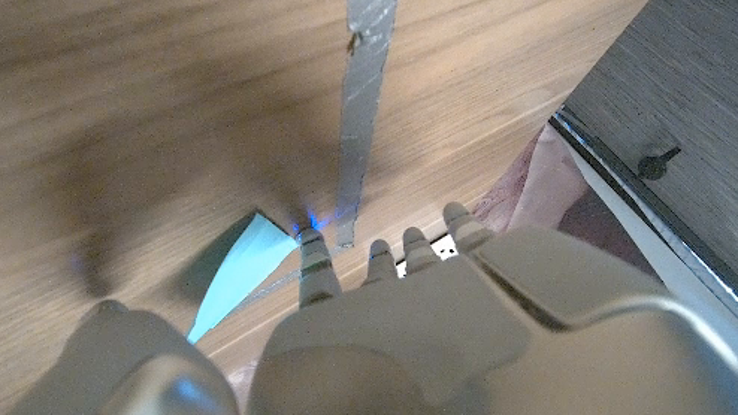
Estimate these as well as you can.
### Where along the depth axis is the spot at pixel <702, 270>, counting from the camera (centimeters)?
It's 157.6 centimeters away.

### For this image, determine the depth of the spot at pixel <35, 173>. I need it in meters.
The spot at pixel <35, 173> sits about 0.071 meters away.

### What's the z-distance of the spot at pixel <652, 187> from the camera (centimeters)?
167.9 centimeters or so.

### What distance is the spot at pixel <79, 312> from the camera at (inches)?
About 4.7 inches.

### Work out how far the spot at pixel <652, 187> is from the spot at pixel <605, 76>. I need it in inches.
The distance is about 20.7 inches.

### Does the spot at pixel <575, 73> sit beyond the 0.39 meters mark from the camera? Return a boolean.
False

